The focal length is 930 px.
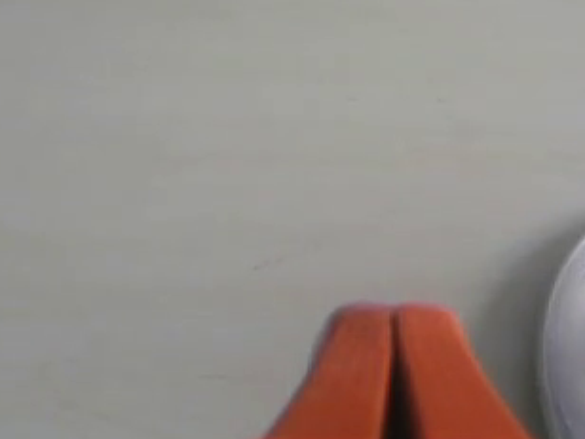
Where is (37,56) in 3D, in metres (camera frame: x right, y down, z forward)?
(-0.131, -0.085, 0.497)

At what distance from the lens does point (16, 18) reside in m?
0.526

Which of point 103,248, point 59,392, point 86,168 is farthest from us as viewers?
point 86,168

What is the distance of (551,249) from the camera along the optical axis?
0.389 m

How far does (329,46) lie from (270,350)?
219mm

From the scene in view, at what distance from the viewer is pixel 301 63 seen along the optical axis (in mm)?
497

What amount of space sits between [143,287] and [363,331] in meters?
0.272

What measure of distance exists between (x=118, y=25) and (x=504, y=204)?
24.3 cm

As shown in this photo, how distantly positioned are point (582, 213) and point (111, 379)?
21.0cm

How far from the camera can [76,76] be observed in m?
0.482

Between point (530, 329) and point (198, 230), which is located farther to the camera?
point (198, 230)

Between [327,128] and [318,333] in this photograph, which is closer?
[318,333]

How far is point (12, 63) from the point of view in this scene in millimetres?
490

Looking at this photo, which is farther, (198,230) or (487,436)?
(198,230)

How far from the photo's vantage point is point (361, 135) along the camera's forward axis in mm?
448

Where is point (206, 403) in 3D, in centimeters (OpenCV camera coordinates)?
(-2.9, 6.2, 33.0)

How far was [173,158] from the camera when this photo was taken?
1.418 ft

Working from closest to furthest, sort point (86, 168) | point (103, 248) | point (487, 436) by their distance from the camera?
point (487, 436) → point (103, 248) → point (86, 168)

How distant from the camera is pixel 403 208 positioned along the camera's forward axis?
408 millimetres

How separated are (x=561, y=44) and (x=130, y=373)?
12.39 inches

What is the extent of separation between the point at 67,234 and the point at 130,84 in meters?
0.113

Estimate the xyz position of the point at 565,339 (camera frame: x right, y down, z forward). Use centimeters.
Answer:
(9.9, 4.3, 33.6)

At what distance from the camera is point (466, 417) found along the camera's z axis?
0.294 ft
